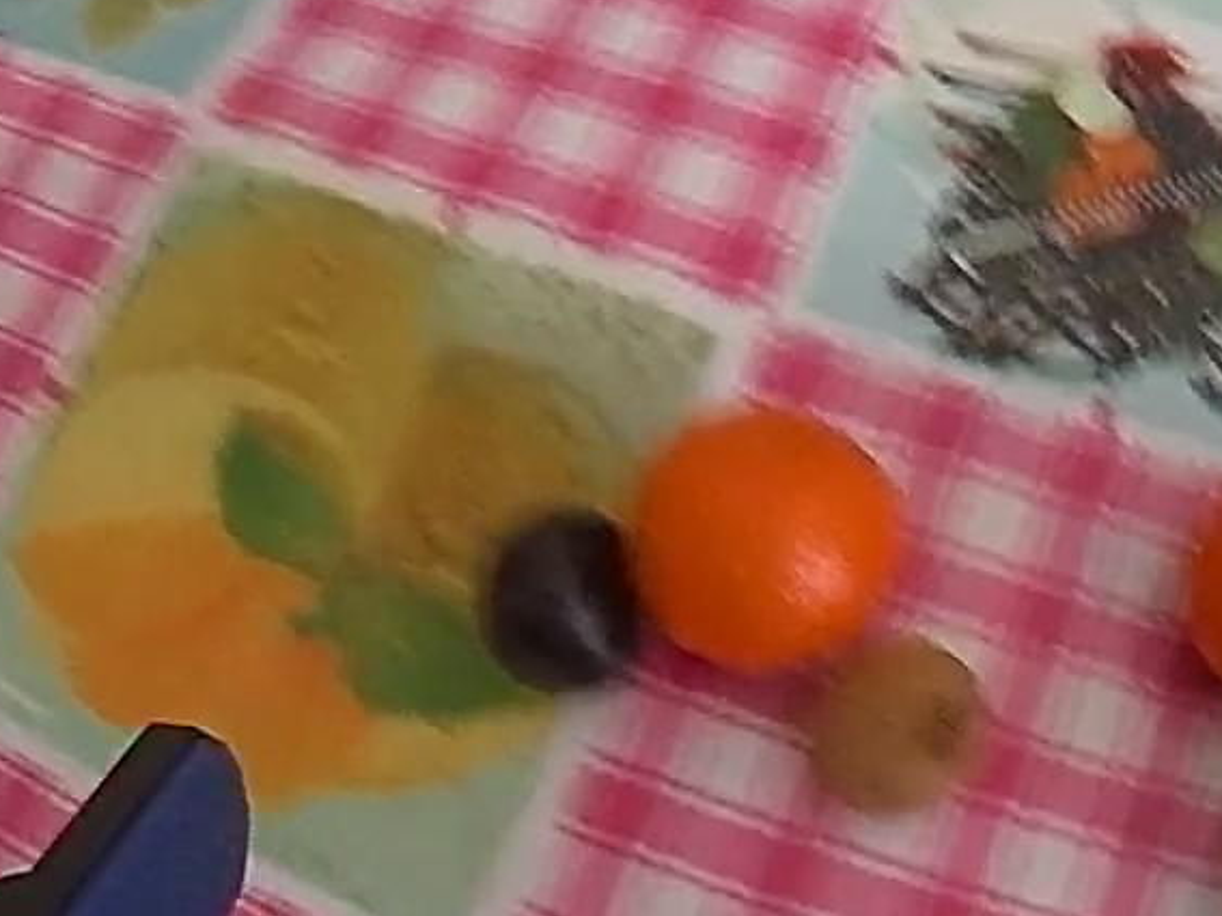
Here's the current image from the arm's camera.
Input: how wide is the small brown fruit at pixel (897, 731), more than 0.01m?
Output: Yes
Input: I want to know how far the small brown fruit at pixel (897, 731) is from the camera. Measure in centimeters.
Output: Roughly 17.8cm
